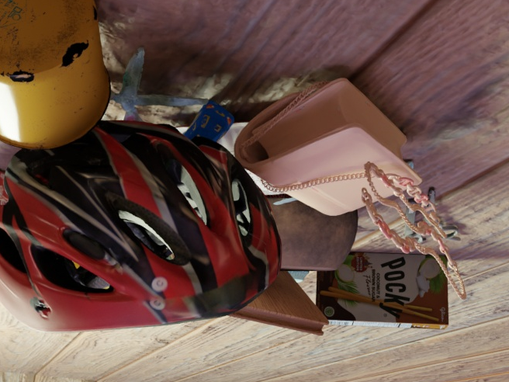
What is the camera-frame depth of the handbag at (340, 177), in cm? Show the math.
Opposite edges: (234, 153), (464, 283)
Real span across the line of sight ≈ 22.4 cm
Span in the image = √((464 - 234)² + (283 - 153)²) = 264 px
Focal length ≈ 710 px
Depth = focal length × real span / span in the image = 710 × 22.4 / 264 = 60.2 cm
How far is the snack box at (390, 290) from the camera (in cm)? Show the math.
Opposite edges: (316, 286), (448, 292)
Real span across the line of sight ≈ 18.9 cm
Span in the image = √((448 - 316)² + (292 - 286)²) = 132 px
Depth = focal length × real span / span in the image = 710 × 18.9 / 132 = 101.7 cm
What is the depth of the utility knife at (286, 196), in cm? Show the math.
Opposite edges: (261, 190), (414, 167)
Real span across the line of sight ≈ 15.9 cm
Span in the image = √((414 - 261)² + (190 - 167)²) = 155 px
Depth = focal length × real span / span in the image = 710 × 15.9 / 155 = 72.8 cm
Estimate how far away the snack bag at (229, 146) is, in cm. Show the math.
Opposite edges: (180, 126), (284, 202)
Real span across the line of sight ≈ 12.9 cm
Span in the image = √((284 - 180)² + (202 - 126)²) = 129 px
Depth = focal length × real span / span in the image = 710 × 12.9 / 129 = 71.0 cm
